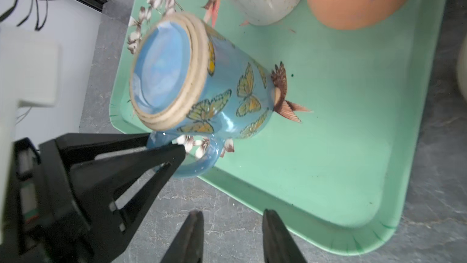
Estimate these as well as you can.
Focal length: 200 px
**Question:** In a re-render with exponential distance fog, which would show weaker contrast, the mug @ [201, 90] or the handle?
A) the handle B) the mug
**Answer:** A)

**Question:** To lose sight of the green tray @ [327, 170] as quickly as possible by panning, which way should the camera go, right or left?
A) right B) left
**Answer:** B)

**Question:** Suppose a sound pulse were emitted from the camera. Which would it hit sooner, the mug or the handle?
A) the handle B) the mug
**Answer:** B)

